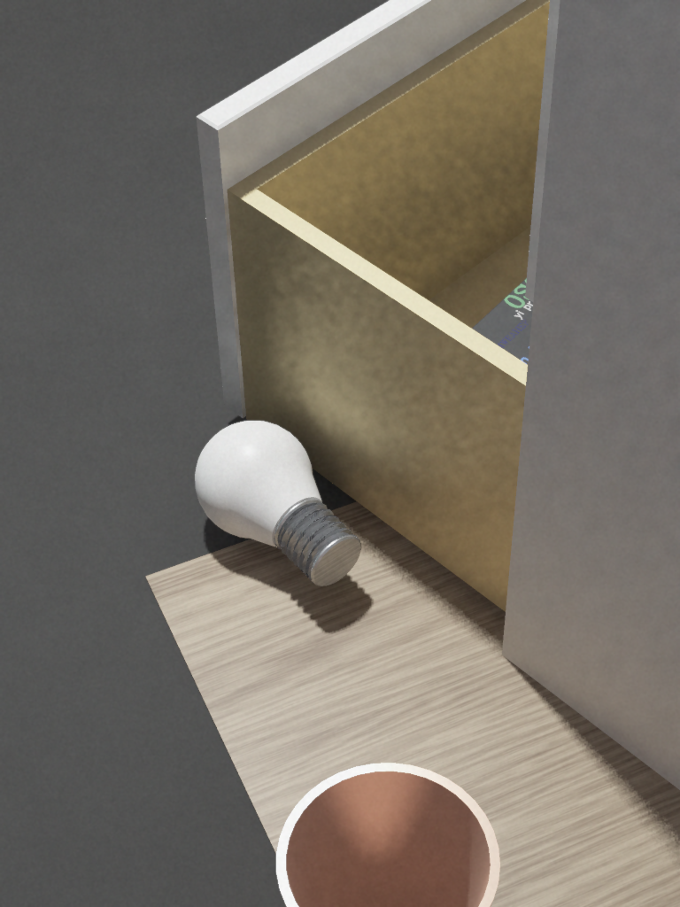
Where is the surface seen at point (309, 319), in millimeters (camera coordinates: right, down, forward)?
(-12, -52, 677)

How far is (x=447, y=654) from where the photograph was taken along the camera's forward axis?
2.253 feet

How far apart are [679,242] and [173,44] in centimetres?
54.5

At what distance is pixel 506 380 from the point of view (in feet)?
1.975

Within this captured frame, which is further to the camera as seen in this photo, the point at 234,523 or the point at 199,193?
the point at 199,193

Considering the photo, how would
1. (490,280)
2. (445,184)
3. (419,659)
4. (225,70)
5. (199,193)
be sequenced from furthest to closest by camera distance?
(225,70), (199,193), (490,280), (445,184), (419,659)

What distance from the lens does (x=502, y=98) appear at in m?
0.762

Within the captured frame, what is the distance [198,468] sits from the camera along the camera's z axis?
0.708 metres

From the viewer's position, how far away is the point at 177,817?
2.105 ft

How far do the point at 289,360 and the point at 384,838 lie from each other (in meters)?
0.212

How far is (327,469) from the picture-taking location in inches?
28.94

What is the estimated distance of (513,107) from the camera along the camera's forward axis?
772 mm

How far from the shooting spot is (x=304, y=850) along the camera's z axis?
55.4 centimetres

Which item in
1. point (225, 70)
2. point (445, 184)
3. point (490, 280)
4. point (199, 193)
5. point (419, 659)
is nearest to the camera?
point (419, 659)

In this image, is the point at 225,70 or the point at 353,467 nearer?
the point at 353,467

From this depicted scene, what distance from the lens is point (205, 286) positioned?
83.3 cm

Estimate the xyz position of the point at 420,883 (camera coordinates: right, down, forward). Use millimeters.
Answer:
(27, 145, 589)

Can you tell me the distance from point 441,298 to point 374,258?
6.4cm

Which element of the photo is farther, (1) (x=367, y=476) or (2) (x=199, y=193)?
(2) (x=199, y=193)

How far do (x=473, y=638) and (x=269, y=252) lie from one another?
0.564ft

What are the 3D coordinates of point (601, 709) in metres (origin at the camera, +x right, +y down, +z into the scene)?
(0.098, 0.096, 0.653)

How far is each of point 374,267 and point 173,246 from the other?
0.782ft

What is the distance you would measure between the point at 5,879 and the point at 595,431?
0.266 m
